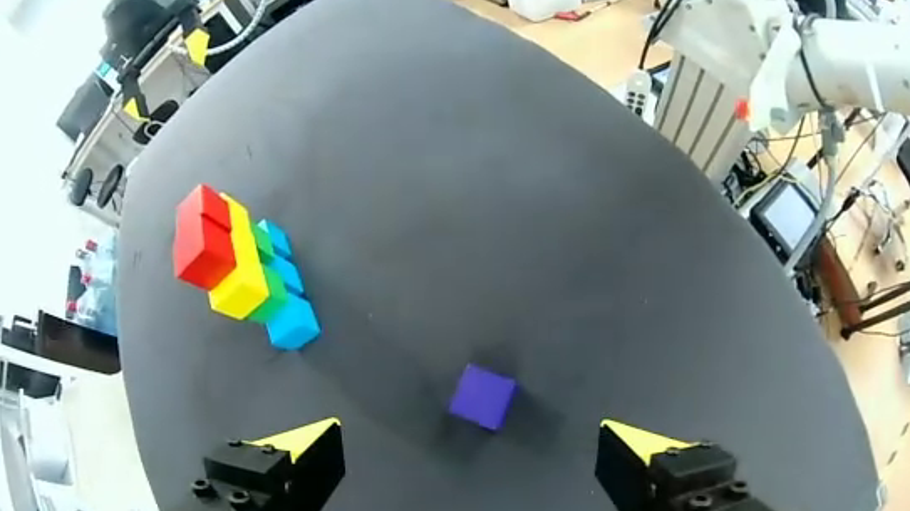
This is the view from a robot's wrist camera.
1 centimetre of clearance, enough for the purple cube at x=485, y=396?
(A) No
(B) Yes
A
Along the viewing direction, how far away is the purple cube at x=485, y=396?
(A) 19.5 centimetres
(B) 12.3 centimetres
A
